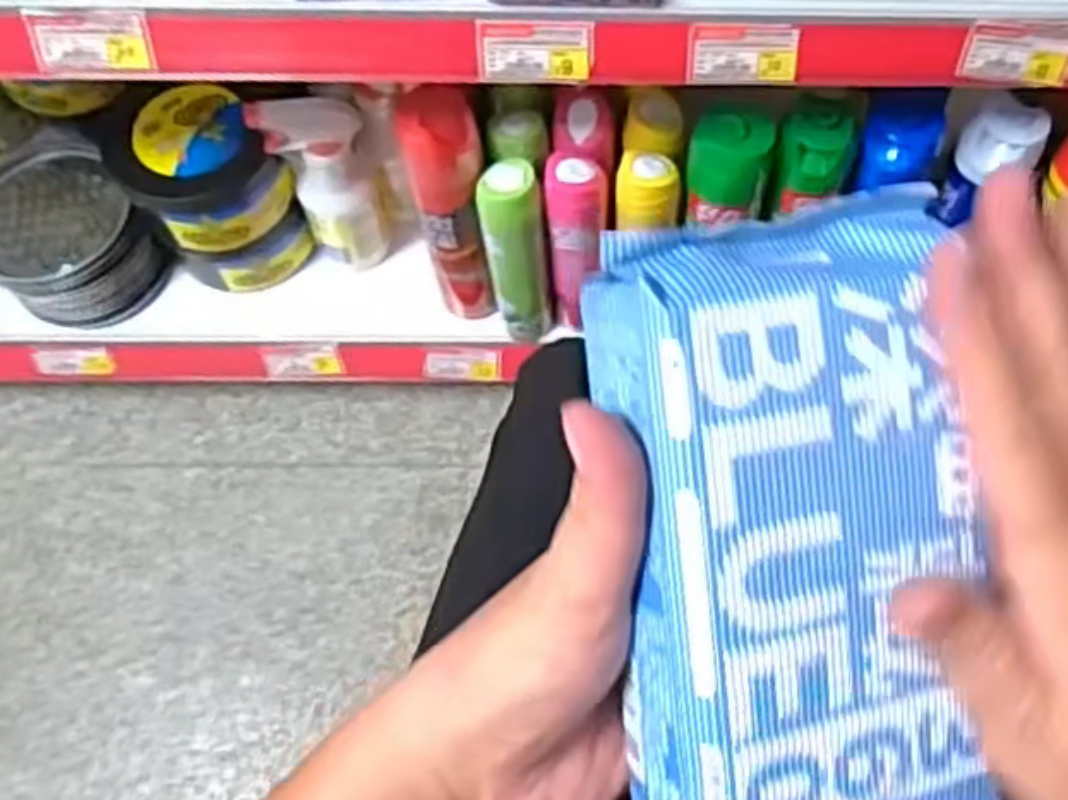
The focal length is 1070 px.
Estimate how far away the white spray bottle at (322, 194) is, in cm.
93.2
